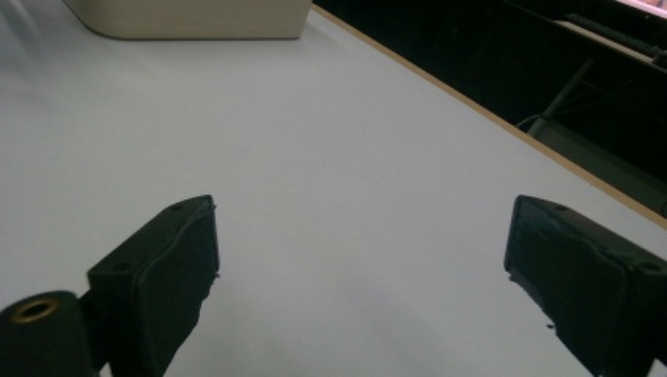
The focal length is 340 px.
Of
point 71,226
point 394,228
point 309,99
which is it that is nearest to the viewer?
point 71,226

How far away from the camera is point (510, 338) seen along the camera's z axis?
0.619 feet

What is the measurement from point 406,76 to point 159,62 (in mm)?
307

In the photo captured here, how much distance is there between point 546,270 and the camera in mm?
82

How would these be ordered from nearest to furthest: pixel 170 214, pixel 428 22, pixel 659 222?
pixel 170 214, pixel 659 222, pixel 428 22

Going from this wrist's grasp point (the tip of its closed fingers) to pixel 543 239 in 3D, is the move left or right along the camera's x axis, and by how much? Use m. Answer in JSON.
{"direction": "right", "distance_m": 0.042}

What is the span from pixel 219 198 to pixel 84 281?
0.077 m

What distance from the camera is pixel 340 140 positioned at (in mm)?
289

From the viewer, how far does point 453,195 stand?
0.916 feet

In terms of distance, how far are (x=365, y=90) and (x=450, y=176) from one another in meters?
0.148

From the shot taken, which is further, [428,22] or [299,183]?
[428,22]

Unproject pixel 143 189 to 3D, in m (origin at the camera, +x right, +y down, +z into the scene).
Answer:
(-0.105, 0.001, 0.189)

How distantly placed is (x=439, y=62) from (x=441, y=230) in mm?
1570

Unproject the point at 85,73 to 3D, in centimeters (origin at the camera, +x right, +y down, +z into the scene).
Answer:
(-18.4, -8.6, 25.3)

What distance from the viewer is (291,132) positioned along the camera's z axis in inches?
10.88

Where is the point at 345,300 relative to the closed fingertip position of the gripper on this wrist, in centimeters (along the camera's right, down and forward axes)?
(-0.2, 5.1, 6.2)

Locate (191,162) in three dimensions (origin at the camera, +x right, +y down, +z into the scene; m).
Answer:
(-0.090, -0.016, 0.216)

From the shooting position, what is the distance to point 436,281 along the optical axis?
203 millimetres

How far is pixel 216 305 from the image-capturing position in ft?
0.500

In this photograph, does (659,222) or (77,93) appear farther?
(659,222)

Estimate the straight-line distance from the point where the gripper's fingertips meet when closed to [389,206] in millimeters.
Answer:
135

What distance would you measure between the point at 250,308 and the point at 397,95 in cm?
32.1

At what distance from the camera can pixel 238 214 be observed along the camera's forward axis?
19.6 cm

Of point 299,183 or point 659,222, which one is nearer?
point 299,183

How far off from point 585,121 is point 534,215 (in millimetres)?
1743

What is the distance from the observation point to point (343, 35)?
524 mm

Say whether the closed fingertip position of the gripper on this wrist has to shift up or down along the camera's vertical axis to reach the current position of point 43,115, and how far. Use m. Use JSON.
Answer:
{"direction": "up", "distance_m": 0.051}
